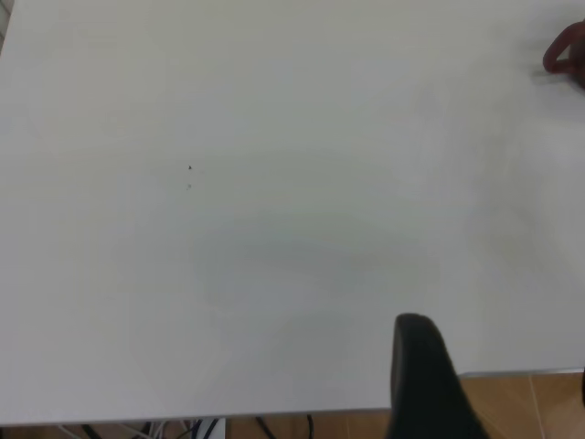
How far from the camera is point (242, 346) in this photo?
1.514ft

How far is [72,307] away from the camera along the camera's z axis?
1.568 ft

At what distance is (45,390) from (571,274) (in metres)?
0.444

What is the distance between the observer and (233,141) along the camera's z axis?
54.4 cm

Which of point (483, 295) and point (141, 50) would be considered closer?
point (483, 295)

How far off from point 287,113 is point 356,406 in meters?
0.284

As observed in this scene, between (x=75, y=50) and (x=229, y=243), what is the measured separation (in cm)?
28.1

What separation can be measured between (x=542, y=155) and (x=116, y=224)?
0.400 meters

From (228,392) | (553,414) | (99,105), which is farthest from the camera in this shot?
(553,414)

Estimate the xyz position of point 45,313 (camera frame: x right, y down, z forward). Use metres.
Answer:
(-0.213, 0.074, 0.476)

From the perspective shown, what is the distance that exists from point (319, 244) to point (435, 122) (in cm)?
17.3

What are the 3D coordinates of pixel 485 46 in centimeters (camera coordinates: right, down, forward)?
(19.5, -18.8, 58.8)

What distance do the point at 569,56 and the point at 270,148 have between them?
306 mm

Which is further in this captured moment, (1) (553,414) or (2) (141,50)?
(1) (553,414)

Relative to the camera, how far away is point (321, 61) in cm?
58.3

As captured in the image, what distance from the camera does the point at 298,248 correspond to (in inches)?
19.53

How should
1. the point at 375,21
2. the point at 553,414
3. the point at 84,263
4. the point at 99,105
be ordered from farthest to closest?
the point at 553,414
the point at 375,21
the point at 99,105
the point at 84,263

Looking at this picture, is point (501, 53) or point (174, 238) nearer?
point (174, 238)

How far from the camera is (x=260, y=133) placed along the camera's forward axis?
0.548m

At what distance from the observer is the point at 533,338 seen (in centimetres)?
45.9

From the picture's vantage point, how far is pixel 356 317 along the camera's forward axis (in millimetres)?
469

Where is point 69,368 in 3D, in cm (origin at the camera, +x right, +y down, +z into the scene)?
(-18.6, 11.5, 45.7)

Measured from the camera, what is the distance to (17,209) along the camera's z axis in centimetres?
51.7
